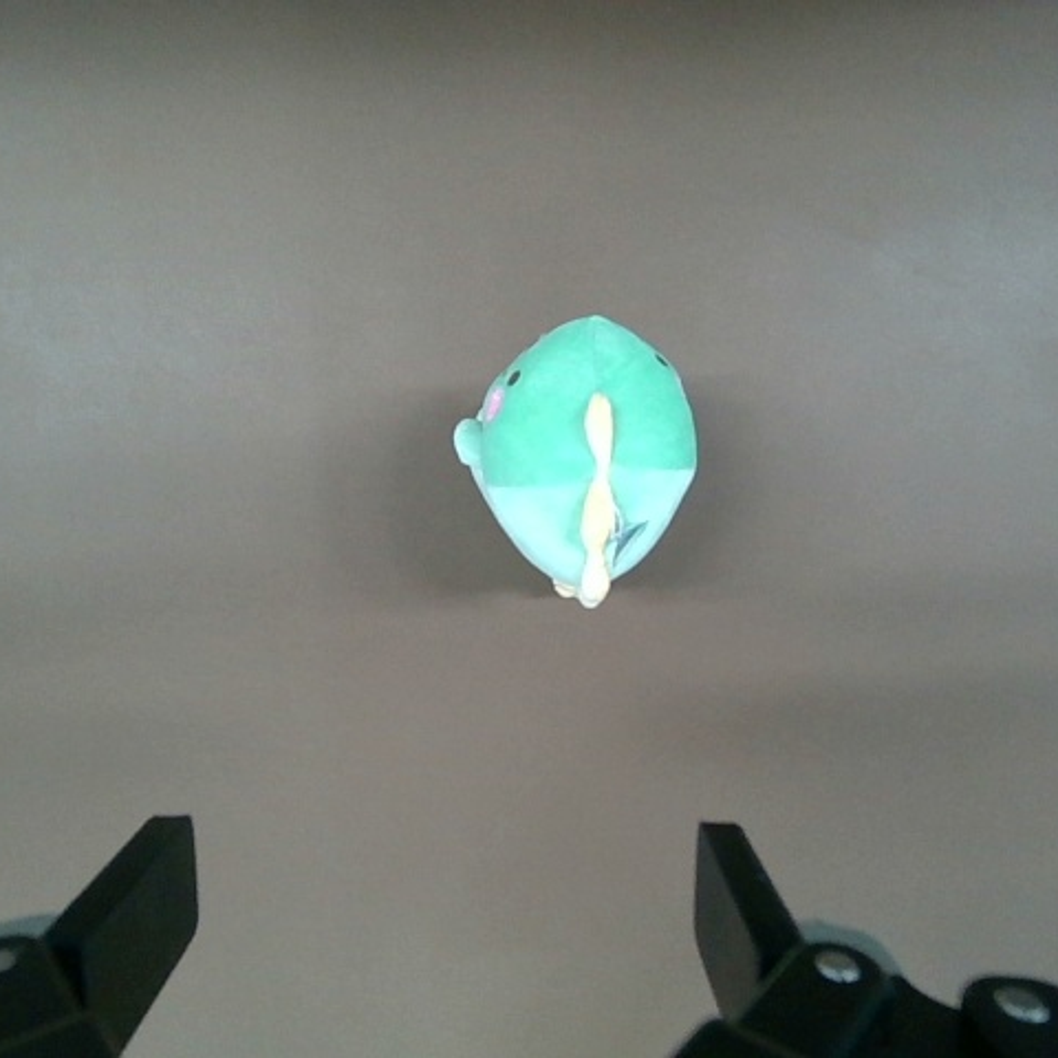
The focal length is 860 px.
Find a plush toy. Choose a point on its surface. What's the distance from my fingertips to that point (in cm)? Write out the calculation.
Where the fingertips would meet: pixel (454, 843), depth ≈ 16.4 cm
Plush toy: pixel (576, 450), depth ≈ 37.2 cm
Forward = object depth − fingertip depth = 37.2 − 16.4 = 20.8 cm
Right of the fingertips ≈ 3.9 cm
Down from the fingertips ≈ -9.5 cm
Straight-line distance = √(forward² + right² + down²) = √(20.8² + 3.9² + (-9.5)²) = 23.2 cm
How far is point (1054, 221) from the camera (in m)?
0.526
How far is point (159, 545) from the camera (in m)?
0.561
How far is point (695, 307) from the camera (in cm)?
53.6
